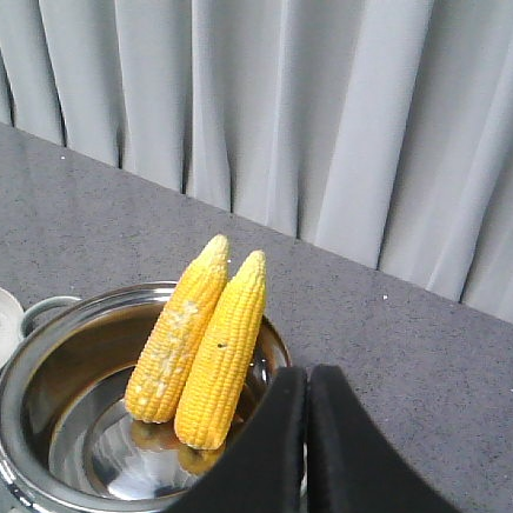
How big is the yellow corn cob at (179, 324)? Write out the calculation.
Physical size ≈ 17.7 cm
Edge pixels: (142, 420), (214, 237)
Size in the image = √((214 − 142)² + (420 − 237)²) = 197 px
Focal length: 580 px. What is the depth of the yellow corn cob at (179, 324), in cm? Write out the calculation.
Depth = focal length × physical size ÷ size in the image = 580 × 17.7 ÷ 197 = 52.1 cm
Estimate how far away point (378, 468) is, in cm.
7.7
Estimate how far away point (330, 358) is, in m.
0.692
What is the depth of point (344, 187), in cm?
77.8
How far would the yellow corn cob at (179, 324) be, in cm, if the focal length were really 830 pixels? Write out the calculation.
Depth = focal length × physical size ÷ size in the image = 830 × 17.7 ÷ 197 = 74.6 cm
